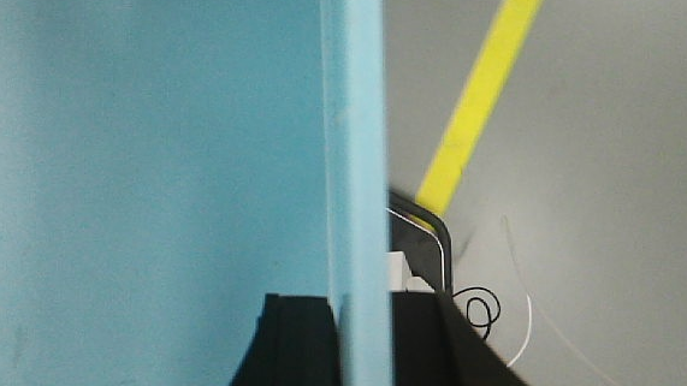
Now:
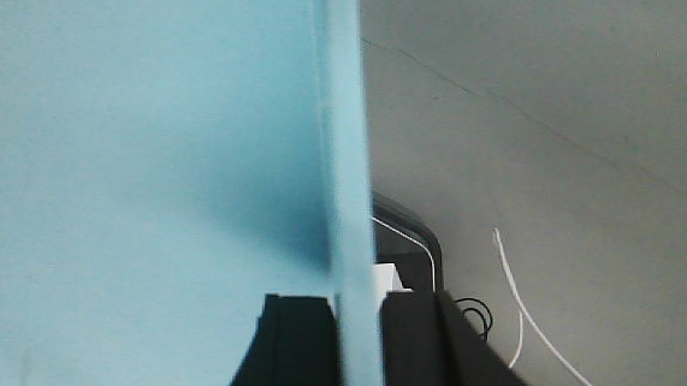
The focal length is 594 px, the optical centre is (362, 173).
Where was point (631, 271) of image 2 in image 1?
[640, 259]
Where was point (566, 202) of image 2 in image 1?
[574, 192]
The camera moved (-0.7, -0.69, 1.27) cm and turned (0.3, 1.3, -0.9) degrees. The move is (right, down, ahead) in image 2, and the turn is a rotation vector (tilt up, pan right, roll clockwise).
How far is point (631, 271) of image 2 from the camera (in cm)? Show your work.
Match in image 1: (640, 259)
Lens distortion: small
Corrected for the turn = (640, 259) rotated by (-0.3, -1.3, 0.9) degrees = (623, 265)
Shift in x = 623 − 631 = -8 px, too small to triangulate
Estimated depth ≈ 101.2 cm
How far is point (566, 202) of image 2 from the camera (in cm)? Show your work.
Match in image 1: (574, 192)
Lens distortion: small
Corrected for the turn = (574, 192) rotated by (-0.3, -1.3, 0.9) degrees = (559, 198)
Shift in x = 559 − 566 = -7 px, too small to triangulate
Estimated depth ≈ 100.6 cm
